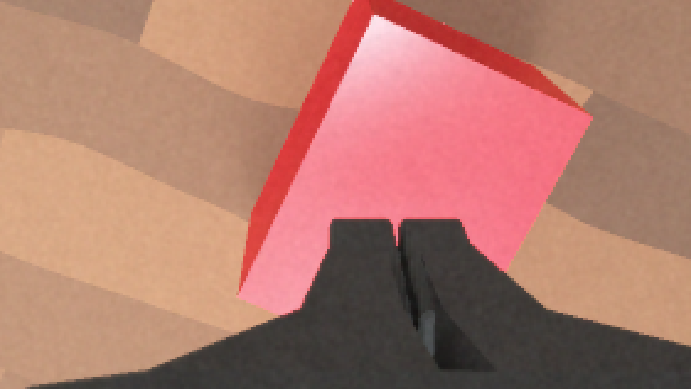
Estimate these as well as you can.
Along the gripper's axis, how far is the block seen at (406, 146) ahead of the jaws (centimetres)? Estimated 2.3 centimetres.
